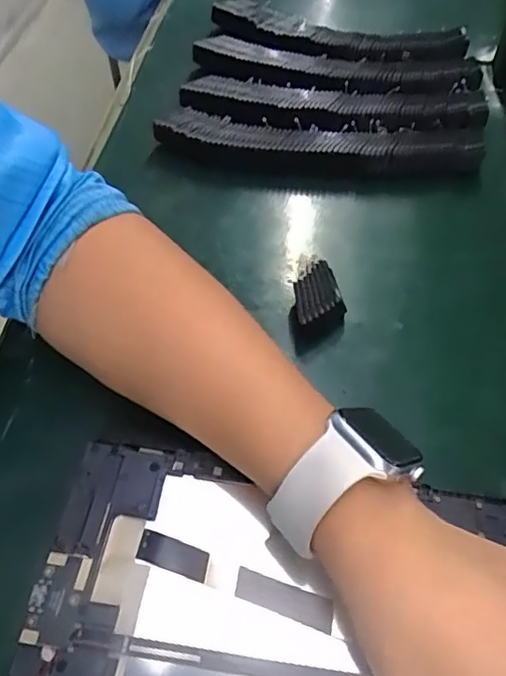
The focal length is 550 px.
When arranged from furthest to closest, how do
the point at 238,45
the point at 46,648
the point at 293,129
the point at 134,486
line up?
the point at 238,45
the point at 293,129
the point at 134,486
the point at 46,648

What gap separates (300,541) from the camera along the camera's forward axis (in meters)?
0.241

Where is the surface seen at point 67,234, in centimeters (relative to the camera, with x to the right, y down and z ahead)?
(-9.4, -5.3, 28.6)

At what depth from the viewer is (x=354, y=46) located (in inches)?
19.44

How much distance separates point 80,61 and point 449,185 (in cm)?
199.7

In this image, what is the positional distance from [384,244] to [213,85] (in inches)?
7.92

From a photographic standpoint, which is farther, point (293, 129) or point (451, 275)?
point (293, 129)

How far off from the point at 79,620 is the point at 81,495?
56 millimetres

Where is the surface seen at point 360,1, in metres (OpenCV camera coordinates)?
(0.159, -0.497, 0.776)

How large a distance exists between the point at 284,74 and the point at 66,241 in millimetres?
294

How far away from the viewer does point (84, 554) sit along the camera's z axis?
0.273 meters

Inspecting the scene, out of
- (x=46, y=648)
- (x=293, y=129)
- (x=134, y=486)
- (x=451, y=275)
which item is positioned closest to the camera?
(x=46, y=648)

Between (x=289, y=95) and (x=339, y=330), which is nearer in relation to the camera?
(x=339, y=330)

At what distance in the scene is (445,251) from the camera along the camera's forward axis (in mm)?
411

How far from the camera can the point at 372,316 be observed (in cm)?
37.8

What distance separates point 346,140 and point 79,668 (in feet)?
1.257

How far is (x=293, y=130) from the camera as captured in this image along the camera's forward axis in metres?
0.436

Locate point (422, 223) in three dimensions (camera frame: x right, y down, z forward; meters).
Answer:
(0.137, -0.093, 0.432)

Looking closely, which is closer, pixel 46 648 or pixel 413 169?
pixel 46 648

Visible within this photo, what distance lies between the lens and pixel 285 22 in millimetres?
499

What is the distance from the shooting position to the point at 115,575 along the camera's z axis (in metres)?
0.268

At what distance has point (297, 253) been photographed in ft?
1.319

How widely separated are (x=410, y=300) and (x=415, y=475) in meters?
0.170
